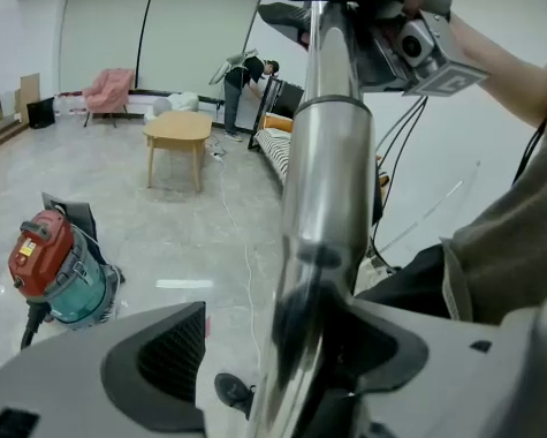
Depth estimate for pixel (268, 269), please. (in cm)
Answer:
Close to 101.8 cm.
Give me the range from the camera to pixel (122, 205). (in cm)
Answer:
That's 97.1 cm.
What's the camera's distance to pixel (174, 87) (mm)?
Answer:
Depth: 2254 mm.
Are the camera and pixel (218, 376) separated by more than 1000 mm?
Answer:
Nope
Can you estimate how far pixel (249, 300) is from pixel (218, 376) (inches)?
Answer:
That's roughly 15.1 in.
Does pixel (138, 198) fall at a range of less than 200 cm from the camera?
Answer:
Yep
